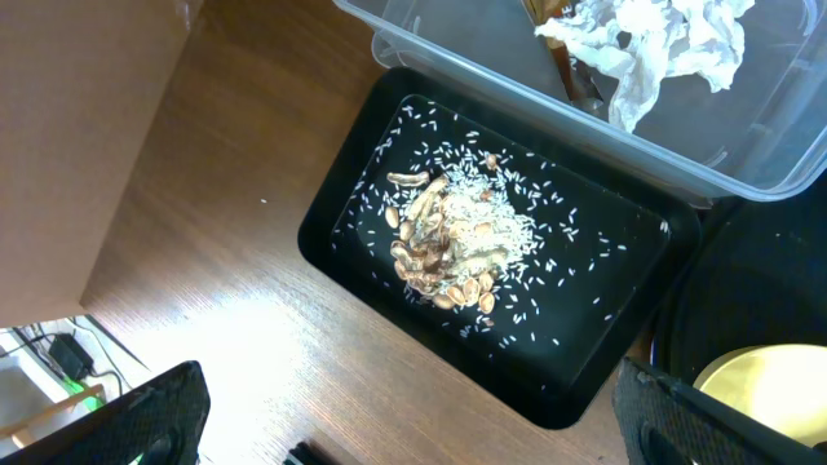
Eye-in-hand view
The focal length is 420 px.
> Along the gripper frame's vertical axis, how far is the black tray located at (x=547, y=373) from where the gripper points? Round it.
18cm down
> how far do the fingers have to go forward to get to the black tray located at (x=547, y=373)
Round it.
18cm
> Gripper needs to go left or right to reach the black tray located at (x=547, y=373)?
Right
